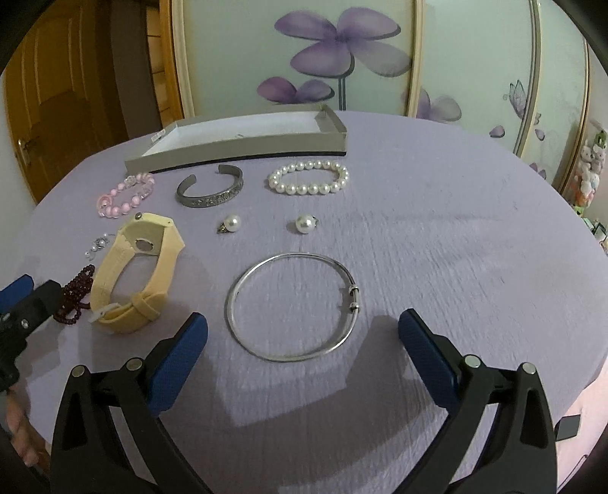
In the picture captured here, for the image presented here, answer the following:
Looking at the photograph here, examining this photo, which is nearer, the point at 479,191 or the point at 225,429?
the point at 225,429

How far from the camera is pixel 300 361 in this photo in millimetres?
101

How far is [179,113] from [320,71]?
509mm

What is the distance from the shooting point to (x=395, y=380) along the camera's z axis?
0.299 feet

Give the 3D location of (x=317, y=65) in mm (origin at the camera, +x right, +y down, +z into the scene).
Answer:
(44, -600, 605)

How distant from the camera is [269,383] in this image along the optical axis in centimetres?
9.3

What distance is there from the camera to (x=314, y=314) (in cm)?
11.9

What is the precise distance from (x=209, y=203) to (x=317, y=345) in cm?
14.6

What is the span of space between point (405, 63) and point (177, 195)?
86.3 cm

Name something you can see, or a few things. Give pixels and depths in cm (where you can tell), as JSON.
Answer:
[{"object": "thin silver bangle", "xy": [292, 304]}, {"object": "shallow grey box", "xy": [236, 150], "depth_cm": 24.4}]

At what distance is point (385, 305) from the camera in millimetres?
121

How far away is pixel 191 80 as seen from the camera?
59.0 centimetres

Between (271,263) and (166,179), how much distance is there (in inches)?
7.50

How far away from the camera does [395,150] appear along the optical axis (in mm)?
278

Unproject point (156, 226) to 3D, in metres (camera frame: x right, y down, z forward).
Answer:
(-0.092, -0.013, 0.125)

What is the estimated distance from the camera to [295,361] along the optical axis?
0.330 feet

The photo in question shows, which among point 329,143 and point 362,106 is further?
point 362,106

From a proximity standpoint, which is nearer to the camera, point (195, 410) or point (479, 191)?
point (195, 410)
